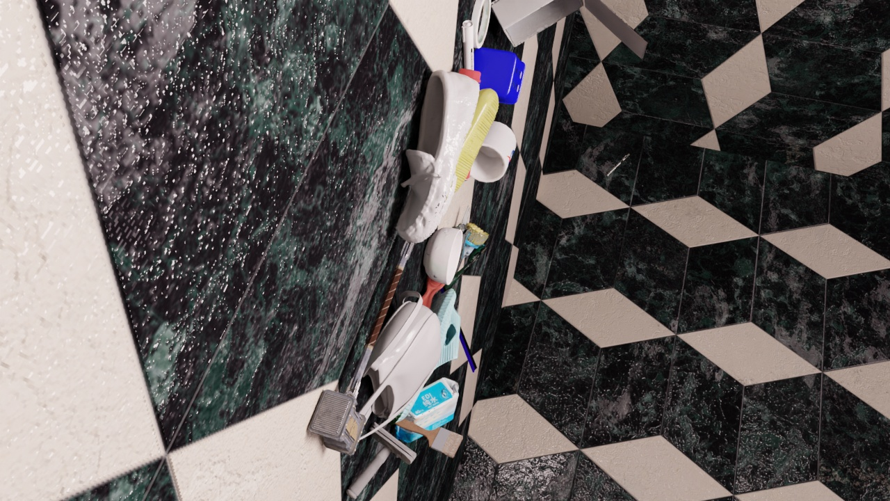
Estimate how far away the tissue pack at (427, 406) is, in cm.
126.2
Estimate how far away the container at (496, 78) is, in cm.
119.2
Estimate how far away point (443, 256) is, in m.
1.149
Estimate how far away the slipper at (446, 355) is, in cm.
116.7
